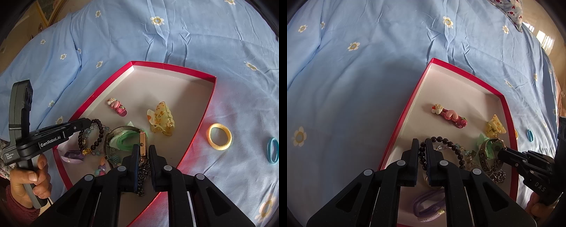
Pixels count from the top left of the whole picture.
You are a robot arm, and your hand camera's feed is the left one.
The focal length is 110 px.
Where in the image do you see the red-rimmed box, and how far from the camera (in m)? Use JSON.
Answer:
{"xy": [191, 116], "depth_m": 0.146}

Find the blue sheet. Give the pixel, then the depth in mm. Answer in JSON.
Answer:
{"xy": [122, 40], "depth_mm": 347}

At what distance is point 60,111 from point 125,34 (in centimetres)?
41.8

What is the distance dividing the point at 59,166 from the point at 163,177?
18.1 centimetres

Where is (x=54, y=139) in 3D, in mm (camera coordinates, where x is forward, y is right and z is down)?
(102, -111, 25)

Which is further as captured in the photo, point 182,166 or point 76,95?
point 76,95

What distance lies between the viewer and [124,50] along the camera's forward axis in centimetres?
36.1

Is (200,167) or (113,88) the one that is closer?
(200,167)

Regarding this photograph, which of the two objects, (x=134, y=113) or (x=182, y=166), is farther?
(x=134, y=113)

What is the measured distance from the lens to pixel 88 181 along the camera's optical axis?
60 millimetres

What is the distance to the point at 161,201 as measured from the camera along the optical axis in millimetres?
94

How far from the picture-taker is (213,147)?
109mm

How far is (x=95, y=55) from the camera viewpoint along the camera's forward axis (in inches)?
18.07

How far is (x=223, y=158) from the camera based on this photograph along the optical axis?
0.319 ft

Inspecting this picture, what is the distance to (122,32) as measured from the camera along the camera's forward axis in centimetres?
32.7

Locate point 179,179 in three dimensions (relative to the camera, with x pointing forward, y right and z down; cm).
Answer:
(6.3, 2.6, 4.1)

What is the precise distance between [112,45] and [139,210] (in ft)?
1.76

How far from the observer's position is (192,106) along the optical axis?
156mm

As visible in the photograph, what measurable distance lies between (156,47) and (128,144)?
12.76 inches
